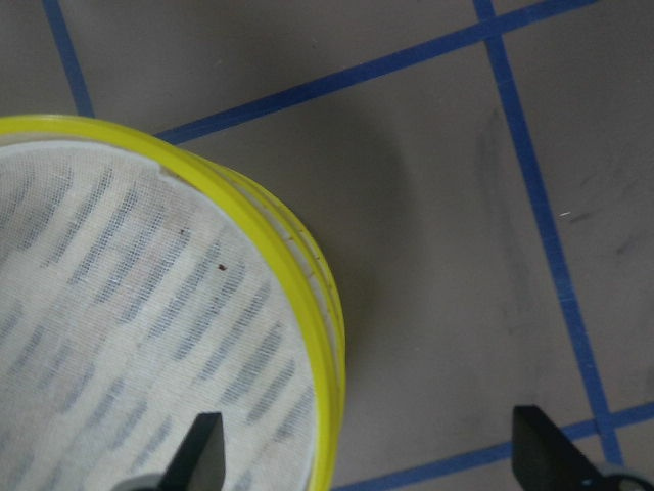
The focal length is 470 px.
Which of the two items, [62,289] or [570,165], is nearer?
[62,289]

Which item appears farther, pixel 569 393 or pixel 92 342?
pixel 569 393

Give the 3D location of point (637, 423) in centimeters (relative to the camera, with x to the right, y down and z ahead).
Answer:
(17.7, 10.6, 27.3)

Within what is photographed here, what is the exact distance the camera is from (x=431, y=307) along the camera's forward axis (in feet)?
0.911

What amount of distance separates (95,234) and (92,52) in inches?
5.83

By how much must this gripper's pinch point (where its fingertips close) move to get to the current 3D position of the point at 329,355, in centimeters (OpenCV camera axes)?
(-1.2, -2.1, 0.5)

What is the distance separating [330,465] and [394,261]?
13.7 cm

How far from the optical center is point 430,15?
269 mm

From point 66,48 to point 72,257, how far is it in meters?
0.159

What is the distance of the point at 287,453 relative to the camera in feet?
0.642

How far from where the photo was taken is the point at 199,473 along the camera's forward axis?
12.0 cm

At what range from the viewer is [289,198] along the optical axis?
0.919ft

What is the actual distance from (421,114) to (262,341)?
0.160 meters

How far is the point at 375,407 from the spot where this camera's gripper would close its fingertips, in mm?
130

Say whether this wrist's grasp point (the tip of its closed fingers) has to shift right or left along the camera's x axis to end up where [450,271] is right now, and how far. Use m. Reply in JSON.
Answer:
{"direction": "right", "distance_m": 0.057}

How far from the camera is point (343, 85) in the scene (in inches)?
10.82

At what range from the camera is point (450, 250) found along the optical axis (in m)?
0.275

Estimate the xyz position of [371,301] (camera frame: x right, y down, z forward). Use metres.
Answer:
(0.023, 0.035, 0.280)

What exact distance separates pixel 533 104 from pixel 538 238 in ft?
0.250

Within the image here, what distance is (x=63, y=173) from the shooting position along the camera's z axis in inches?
7.43

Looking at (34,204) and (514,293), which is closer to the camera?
(34,204)

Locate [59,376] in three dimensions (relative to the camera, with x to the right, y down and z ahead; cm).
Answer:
(-11.8, 5.8, 20.3)

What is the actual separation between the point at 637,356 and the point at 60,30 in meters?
0.392

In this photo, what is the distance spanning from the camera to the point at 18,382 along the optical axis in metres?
0.205

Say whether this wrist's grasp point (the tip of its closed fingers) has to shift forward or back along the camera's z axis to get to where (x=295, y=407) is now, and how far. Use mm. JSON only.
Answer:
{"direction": "forward", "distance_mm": 35}
